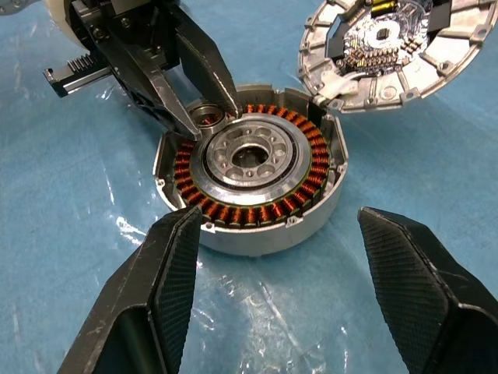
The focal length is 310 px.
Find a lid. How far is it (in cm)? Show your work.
Pixel: (372, 54)
Endpoints: (299, 56), (475, 56)
Size in pixels = 475 - 299 = 176 px
Actual size: about 8.5 cm
Depth = focal length * actual size / size in pixels = 310 * 8.5 / 176 = 15.0 cm
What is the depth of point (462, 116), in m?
0.194
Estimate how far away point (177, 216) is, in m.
0.088
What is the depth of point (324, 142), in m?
0.153
